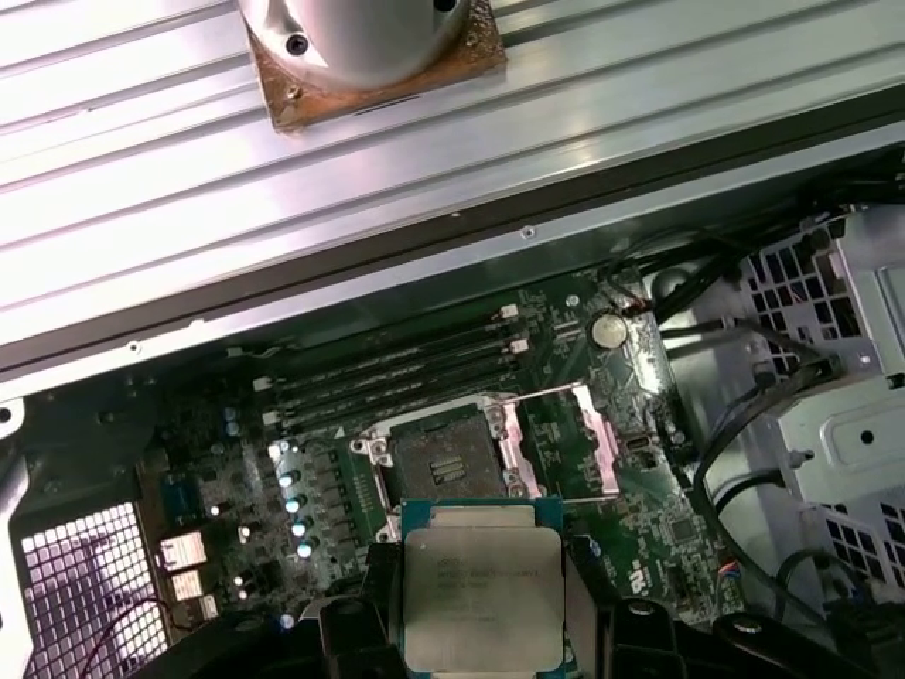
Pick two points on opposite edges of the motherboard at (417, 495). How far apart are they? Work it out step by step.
True size ≈ 28.4 cm
Opposite edges: (204, 541), (688, 437)
Size in pixels = sqrt((688 - 204)^2 + (541 - 437)^2) = 495 px
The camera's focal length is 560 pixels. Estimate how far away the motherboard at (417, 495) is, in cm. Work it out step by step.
Depth = focal length * true size / size in pixels = 560 * 28.4 / 495 = 32.1 cm
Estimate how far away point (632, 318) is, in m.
0.33
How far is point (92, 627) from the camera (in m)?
0.24
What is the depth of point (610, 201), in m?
0.19
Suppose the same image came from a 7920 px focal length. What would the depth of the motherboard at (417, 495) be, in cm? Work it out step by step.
Depth = focal length * true size / size in pixels = 7920 * 28.4 / 495 = 454.4 cm
